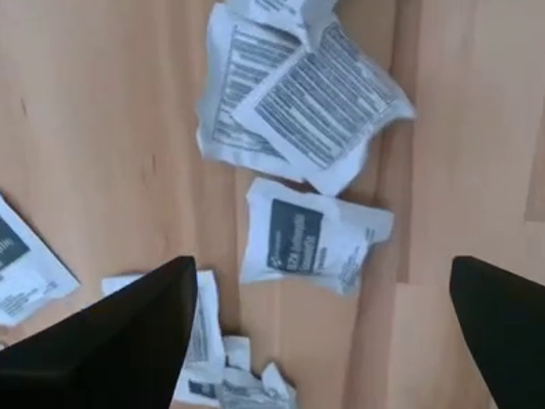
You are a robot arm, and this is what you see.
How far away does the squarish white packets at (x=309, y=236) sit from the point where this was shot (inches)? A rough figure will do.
7 in
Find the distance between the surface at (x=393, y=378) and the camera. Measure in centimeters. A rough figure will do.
20 cm
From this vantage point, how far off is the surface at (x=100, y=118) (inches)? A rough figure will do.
7 in
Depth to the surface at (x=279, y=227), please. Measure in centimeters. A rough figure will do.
18 cm
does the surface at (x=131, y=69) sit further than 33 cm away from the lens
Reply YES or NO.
NO
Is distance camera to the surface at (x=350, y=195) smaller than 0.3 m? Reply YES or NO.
YES
